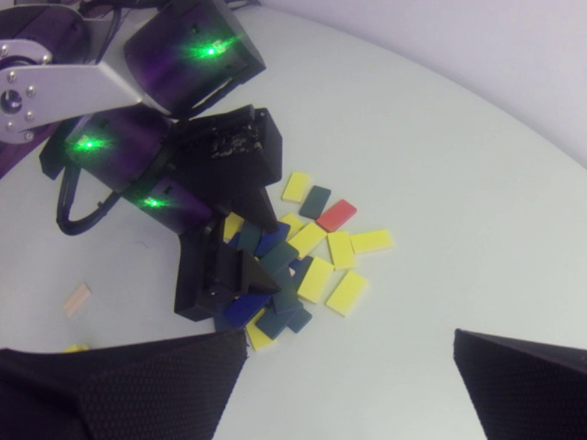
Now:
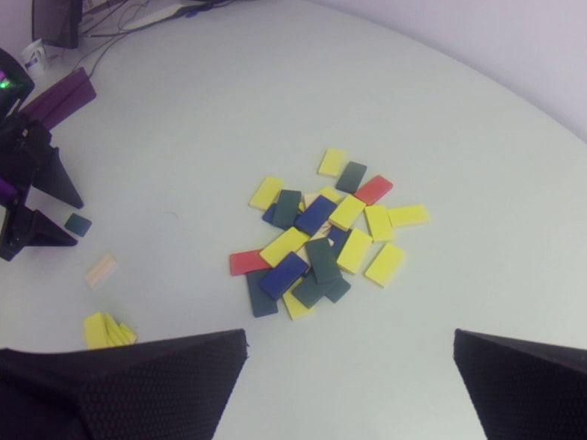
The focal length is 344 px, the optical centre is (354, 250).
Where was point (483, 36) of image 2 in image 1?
[456, 45]
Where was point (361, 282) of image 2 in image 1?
[322, 311]
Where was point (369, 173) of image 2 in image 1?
[333, 198]
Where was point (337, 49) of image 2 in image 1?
[307, 64]
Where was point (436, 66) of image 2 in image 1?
[407, 78]
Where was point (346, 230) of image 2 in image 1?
[308, 258]
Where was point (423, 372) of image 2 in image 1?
[384, 399]
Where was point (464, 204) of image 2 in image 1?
[430, 225]
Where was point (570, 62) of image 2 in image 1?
[546, 69]
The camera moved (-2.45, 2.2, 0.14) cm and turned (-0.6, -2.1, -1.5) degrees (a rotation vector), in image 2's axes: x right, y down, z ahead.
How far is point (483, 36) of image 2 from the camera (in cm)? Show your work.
Same point in image 1: (456, 45)
Lens distortion: too large to triangulate
Depth: about 50.1 cm
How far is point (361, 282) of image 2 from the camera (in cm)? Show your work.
Same point in image 1: (322, 311)
Lens distortion: small
Without the rotation = (322, 311) rotated by (0.6, 2.1, 1.5) degrees = (333, 306)
Disparity in x = 333 - 361 = -28 px
Pixels from centre = 333 - 354 = -21 px
Depth = (focal length * move right - pixels from centre * move ahead) / disparity = (344 * (-2.45) - (-21) * 0.14) / (-28) = (-842.8 - (-2.94)) / (-28) = -839.86 / (-28) = 30.0 cm
